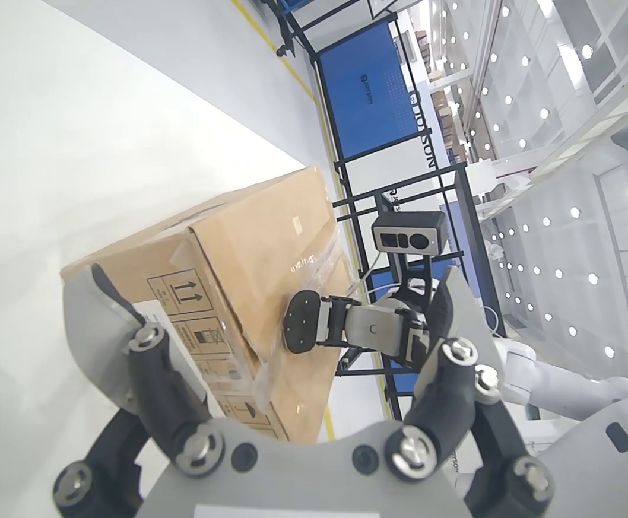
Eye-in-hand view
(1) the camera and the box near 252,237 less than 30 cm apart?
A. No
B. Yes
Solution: B
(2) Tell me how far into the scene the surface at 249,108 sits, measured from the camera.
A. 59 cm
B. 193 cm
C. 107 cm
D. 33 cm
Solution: B
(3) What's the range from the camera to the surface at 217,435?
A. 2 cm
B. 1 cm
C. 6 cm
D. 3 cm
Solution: C
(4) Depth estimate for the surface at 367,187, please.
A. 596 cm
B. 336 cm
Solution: B
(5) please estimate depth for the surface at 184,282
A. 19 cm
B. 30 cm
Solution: A
